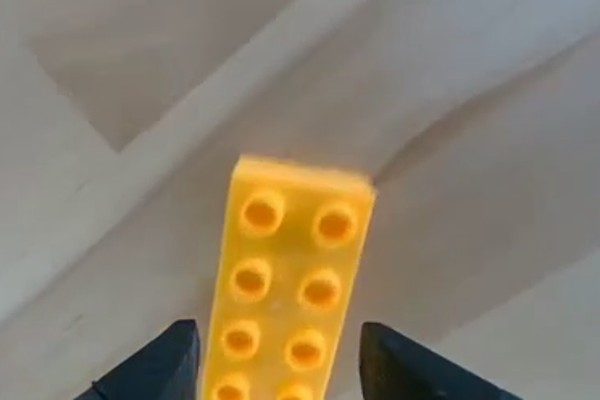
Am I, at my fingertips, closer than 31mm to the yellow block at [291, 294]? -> Yes
